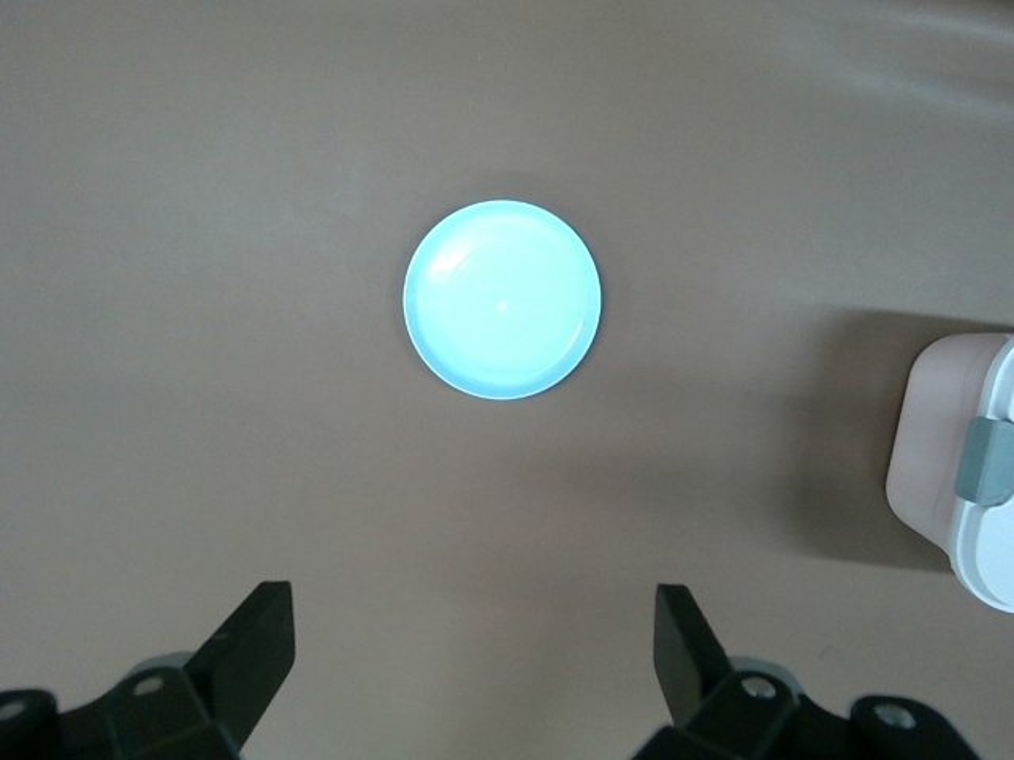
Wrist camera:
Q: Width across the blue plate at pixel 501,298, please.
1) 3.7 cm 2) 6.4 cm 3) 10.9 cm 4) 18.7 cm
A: 4)
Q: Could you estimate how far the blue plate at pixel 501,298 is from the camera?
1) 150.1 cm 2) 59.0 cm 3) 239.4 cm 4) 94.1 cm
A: 2)
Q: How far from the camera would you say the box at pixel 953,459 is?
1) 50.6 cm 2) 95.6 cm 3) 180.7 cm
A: 1)
